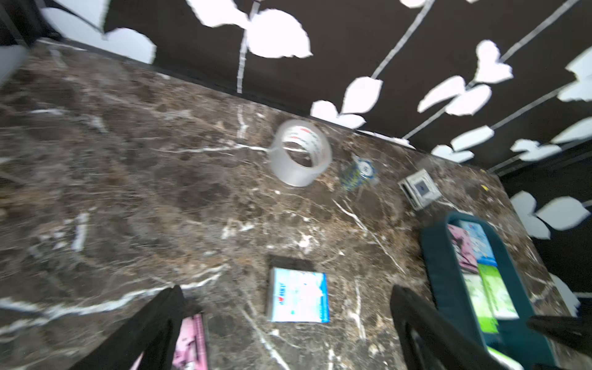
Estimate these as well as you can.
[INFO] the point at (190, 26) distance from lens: 319 millimetres
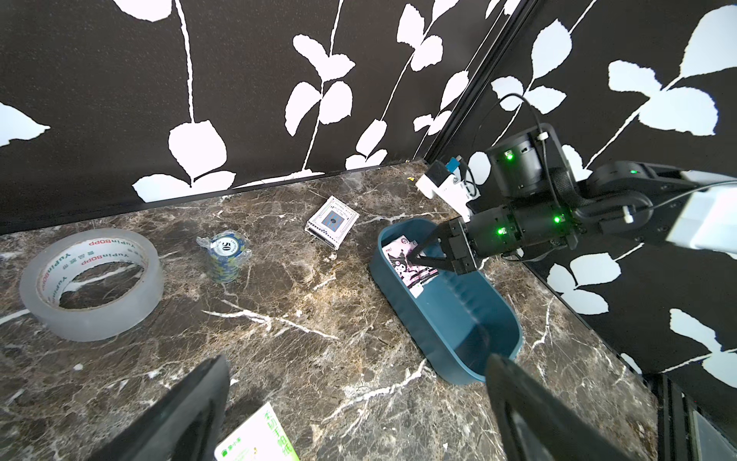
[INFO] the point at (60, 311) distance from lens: 225 millimetres
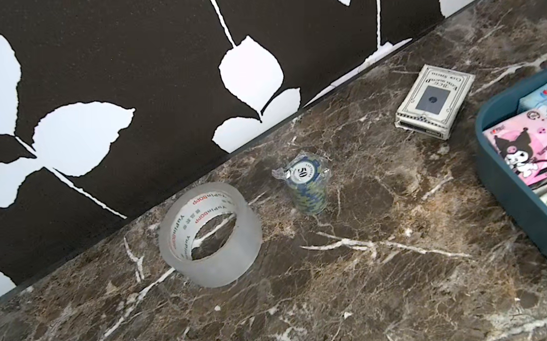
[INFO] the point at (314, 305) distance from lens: 317 millimetres
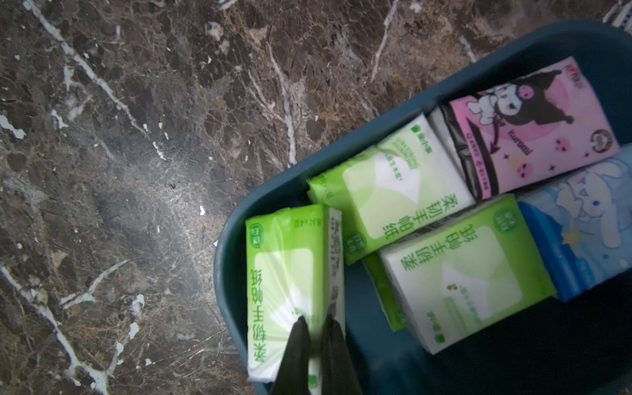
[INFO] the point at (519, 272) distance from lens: 113 millimetres
